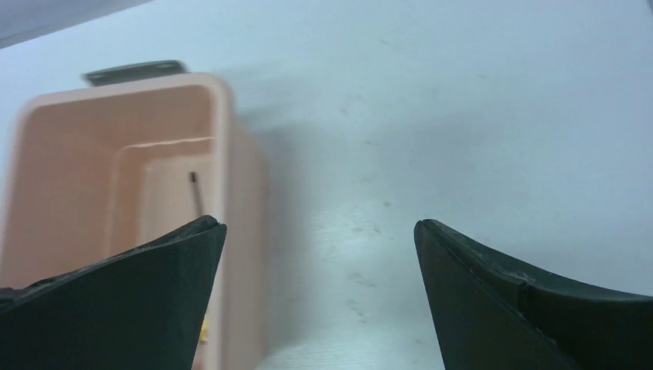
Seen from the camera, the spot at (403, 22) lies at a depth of 40 cm.
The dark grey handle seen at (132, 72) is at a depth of 30 cm.
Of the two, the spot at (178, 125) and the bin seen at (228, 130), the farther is the spot at (178, 125).
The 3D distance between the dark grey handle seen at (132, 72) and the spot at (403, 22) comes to 31 cm.
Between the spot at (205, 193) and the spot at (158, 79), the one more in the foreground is the spot at (158, 79).
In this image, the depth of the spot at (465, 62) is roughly 38 cm.
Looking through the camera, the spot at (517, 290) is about 7 cm away.
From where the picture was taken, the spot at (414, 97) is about 38 cm away.
